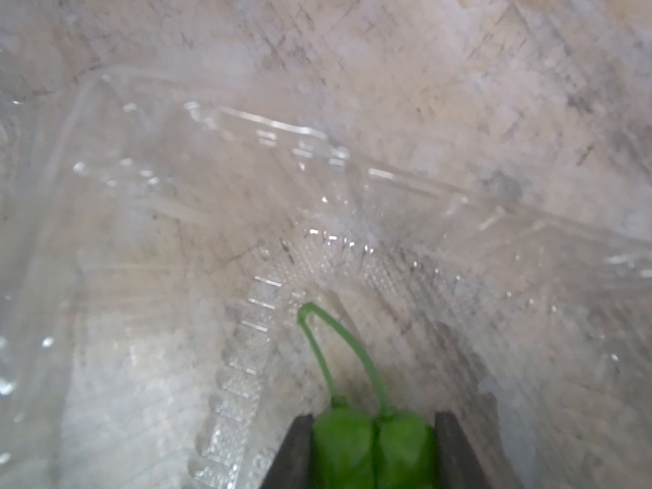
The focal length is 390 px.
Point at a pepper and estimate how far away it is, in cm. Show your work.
Position in the image: (404, 450)
Edges: (313, 445), (435, 442)
Size in pixels = √((435 − 313)² + (445 − 442)²) = 122 px
Actual size ≈ 2.6 cm
Distance = focal length × actual size ÷ size in pixels = 390 × 2.6 ÷ 122 = 8.3 cm
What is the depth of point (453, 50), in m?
0.113
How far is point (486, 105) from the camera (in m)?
0.111
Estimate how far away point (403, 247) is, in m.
0.108
